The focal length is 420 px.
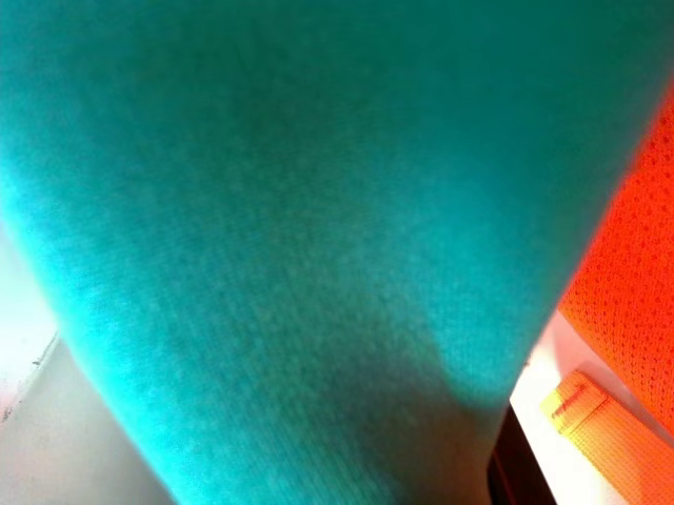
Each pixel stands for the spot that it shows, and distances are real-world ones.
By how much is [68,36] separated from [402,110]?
1.83 inches

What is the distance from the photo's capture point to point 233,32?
5.6 centimetres

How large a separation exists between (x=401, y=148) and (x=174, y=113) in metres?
0.032

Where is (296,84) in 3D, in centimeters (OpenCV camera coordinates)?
(-0.5, -2.4, 5.8)

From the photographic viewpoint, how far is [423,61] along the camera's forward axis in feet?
0.197

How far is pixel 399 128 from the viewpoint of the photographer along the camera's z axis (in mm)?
62

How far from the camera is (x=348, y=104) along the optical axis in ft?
0.197

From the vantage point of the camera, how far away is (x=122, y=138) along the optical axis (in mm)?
55

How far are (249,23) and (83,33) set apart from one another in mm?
22

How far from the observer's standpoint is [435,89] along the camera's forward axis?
61 millimetres

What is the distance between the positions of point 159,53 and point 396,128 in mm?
34

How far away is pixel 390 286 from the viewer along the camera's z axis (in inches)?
2.37

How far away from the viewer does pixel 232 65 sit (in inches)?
2.22

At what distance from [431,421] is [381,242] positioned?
0.027 metres

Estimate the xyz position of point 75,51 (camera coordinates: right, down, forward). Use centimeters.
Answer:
(-3.4, -2.7, 5.4)

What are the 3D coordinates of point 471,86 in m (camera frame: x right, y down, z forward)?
(0.021, -0.025, 0.062)

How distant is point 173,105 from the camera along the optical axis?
56 mm
